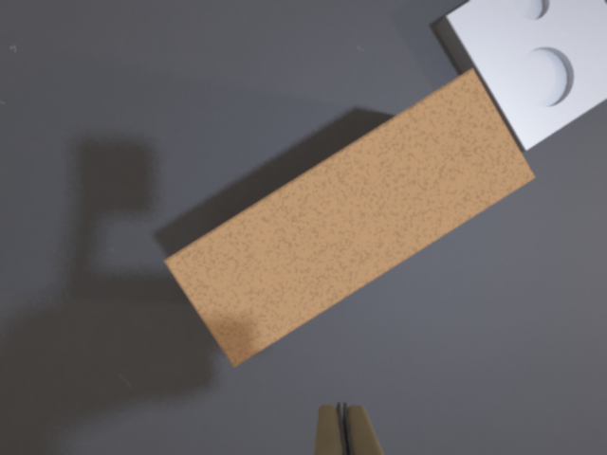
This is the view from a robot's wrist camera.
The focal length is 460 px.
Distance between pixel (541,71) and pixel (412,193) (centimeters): 13.7 cm
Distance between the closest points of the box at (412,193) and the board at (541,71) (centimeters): 4.0 cm
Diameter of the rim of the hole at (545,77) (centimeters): 3.0 cm
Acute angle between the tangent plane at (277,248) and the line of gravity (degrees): 90°
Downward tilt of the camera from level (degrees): 85°
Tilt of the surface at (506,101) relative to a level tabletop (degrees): 0°
